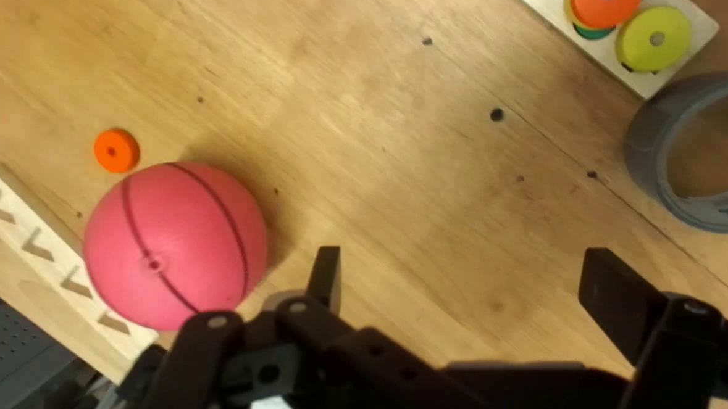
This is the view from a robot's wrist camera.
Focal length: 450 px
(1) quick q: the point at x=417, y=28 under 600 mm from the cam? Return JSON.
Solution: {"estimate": true}
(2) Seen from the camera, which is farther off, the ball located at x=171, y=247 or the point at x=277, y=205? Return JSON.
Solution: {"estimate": "point at x=277, y=205"}
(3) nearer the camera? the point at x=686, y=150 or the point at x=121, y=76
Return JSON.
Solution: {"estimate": "point at x=686, y=150"}
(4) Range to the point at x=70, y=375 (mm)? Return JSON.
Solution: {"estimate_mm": 1524}
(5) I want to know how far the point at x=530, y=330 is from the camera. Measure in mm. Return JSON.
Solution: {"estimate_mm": 354}
